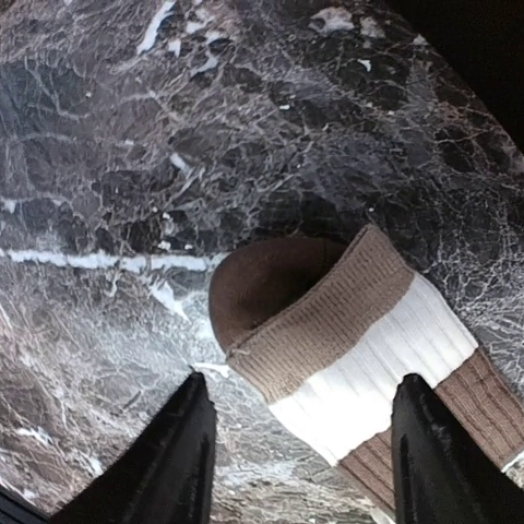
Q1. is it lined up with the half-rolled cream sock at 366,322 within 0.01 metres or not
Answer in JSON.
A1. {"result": false}

